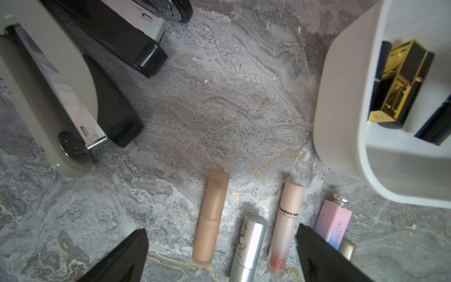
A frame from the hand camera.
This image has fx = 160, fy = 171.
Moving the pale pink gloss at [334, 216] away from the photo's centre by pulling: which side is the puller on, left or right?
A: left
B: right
B

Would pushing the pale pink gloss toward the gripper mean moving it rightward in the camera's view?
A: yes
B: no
B

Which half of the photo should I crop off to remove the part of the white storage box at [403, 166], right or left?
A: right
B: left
A

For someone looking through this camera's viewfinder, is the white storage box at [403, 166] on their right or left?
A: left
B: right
B

